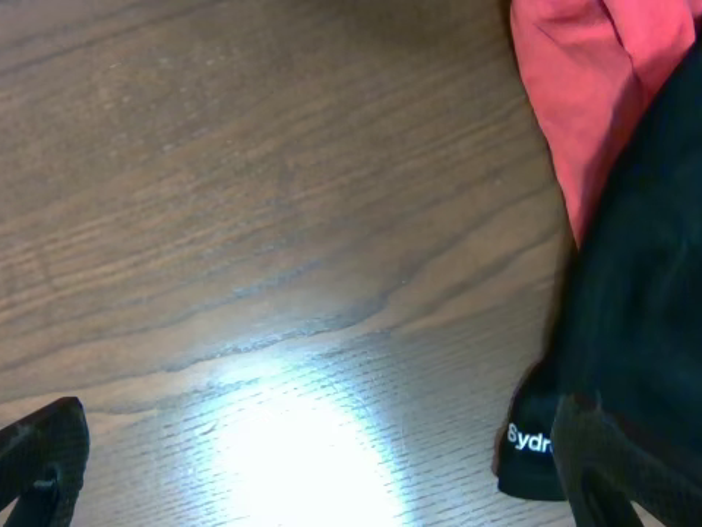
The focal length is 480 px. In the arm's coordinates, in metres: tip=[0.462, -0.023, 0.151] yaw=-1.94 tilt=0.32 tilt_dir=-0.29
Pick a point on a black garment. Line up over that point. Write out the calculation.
Black garment: pixel (672, 278)
Going straight down, the gripper lands at: (324, 295)
Gap right in the image ≈ 0.167 m
Gap up in the image ≈ 0.014 m
Image right, in the arm's axes = (cos(yaw), sin(yaw)) = (cos(-1.94), sin(-1.94)) = (-0.361, -0.933)
Image up, in the arm's axes = (-sin(yaw), cos(yaw)) = (0.933, -0.361)
Move = gap right · image right + gap up · image up = 0.167 · (-0.361, -0.933) + 0.014 · (0.933, -0.361) = (-0.047, -0.161) m
Goal = tip + move = (0.462, -0.023) + (-0.047, -0.161) = (0.415, -0.184) m
Length of the move = √((-0.047)² + (-0.161)²) = 0.168 m
Lined up before moving (within 0.02 m)? 0.168 ≥ 0.02, so no
